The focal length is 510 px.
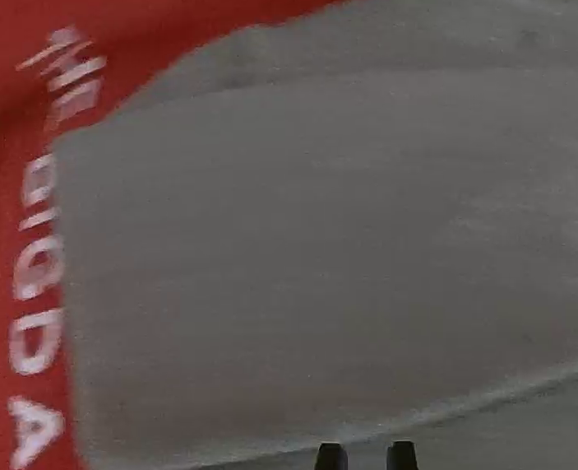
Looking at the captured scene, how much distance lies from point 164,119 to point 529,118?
14.3cm

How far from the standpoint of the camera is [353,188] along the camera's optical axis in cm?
17.2

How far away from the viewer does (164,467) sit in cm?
13.6

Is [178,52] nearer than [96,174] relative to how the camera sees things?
No

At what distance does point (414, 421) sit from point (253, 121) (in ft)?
0.40

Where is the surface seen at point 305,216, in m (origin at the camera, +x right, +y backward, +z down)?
(0.005, -0.170, -0.006)

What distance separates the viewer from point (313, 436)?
5.44 inches

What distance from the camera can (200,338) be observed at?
15.7 centimetres

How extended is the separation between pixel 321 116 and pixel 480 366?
10.6 cm

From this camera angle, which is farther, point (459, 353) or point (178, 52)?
point (178, 52)

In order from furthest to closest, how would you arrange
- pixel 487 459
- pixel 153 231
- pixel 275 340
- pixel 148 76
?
pixel 148 76 > pixel 153 231 > pixel 275 340 > pixel 487 459

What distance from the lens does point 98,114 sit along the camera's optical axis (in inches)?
9.31

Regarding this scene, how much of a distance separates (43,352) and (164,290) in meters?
0.07

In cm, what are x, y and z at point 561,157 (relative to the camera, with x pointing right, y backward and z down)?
(9.9, -16.7, -3.2)

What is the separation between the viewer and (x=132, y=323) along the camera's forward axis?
0.537 ft

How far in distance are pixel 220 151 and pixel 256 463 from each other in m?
0.11

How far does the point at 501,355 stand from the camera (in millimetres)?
141

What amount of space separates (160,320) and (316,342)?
53 millimetres

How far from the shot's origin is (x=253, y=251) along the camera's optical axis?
167 mm

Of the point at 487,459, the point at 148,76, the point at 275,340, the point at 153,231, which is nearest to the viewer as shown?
the point at 487,459

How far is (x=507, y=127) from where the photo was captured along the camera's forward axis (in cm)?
17.5

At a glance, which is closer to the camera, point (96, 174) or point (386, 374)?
point (386, 374)

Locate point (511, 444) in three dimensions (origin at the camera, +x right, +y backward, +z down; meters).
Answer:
(0.066, -0.130, 0.062)
